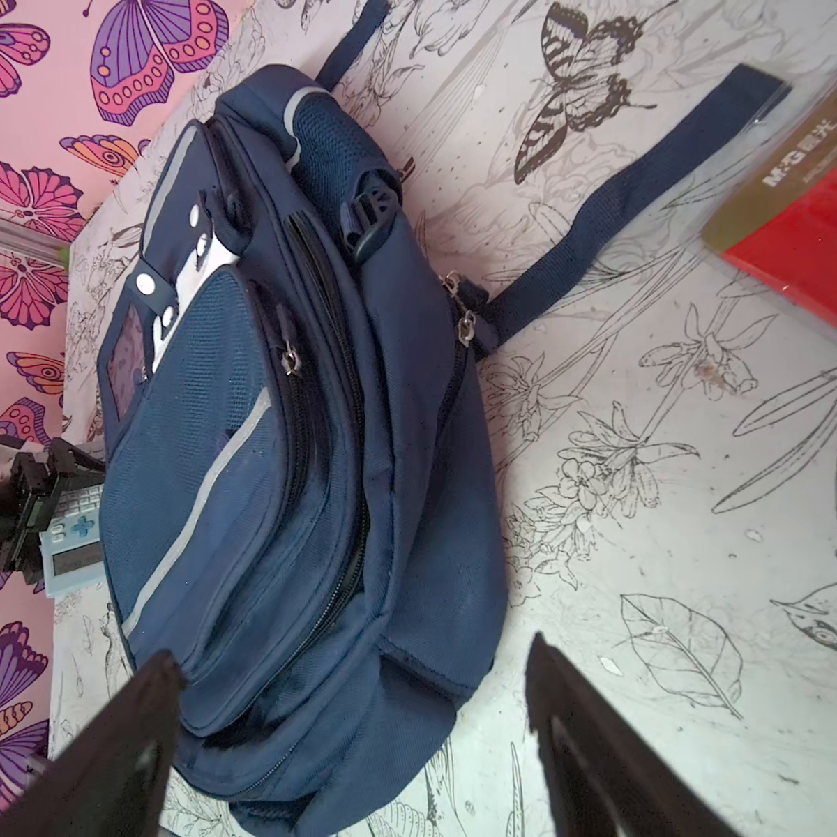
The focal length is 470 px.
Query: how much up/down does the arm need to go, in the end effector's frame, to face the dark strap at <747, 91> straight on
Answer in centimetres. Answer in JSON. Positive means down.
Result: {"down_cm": -10.9}
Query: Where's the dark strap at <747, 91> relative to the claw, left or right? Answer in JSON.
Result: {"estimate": "right"}
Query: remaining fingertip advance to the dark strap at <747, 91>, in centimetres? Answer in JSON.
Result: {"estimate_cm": 16.3}
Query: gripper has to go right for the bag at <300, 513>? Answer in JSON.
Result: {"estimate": false}
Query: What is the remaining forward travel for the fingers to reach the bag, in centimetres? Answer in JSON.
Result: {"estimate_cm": 9.3}
